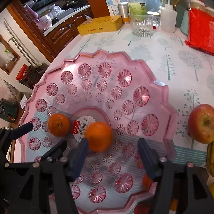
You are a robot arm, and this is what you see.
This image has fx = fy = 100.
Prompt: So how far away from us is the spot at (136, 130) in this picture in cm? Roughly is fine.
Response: 14

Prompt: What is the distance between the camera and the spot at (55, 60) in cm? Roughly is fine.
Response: 33

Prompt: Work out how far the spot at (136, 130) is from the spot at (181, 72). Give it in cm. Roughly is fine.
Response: 18

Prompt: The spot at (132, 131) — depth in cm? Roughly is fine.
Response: 14

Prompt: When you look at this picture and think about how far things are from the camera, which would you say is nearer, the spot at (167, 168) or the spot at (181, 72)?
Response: spot at (167, 168)

